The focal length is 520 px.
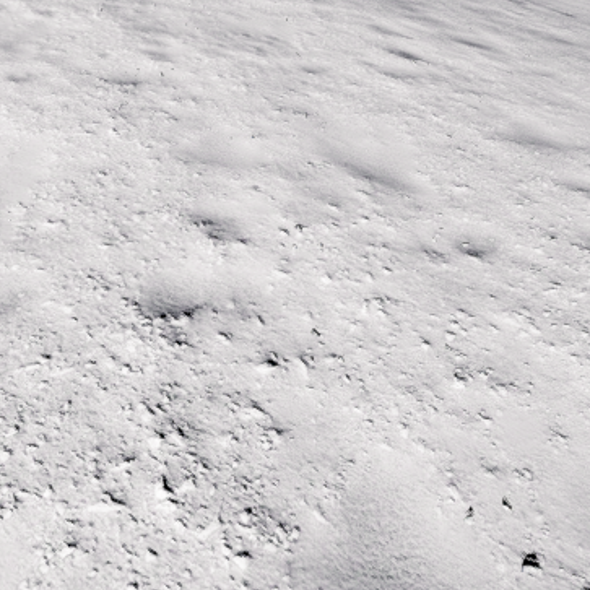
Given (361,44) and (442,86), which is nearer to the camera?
(442,86)

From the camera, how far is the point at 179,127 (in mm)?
5843

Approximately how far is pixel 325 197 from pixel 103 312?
2.57 metres

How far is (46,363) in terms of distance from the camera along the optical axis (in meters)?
3.31

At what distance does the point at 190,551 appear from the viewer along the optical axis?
107 inches

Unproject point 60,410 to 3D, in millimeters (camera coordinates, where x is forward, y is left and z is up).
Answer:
(3095, 1467, -724)

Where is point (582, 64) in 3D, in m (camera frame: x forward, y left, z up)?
(10.24, -5.10, 4.22)

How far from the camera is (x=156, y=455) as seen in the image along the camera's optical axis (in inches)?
119

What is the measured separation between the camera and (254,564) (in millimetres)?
2733

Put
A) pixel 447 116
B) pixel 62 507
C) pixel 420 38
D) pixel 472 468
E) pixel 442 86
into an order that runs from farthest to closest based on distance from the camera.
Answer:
pixel 420 38 → pixel 442 86 → pixel 447 116 → pixel 472 468 → pixel 62 507

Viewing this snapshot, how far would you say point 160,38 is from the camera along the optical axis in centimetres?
786

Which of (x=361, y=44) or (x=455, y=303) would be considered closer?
(x=455, y=303)

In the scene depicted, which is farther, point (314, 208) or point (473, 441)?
point (314, 208)

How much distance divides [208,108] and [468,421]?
4676mm

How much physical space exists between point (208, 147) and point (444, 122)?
320 centimetres

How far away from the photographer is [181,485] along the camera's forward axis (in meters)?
2.93

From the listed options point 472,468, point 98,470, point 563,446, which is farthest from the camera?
point 563,446

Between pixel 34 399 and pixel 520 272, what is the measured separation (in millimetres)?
4059

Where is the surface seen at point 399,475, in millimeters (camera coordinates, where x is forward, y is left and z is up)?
(3255, -576, -1046)

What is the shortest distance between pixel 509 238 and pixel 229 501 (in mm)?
3692

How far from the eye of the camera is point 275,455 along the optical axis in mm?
3176

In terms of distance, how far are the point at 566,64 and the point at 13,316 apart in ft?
34.0

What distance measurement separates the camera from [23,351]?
3.33m
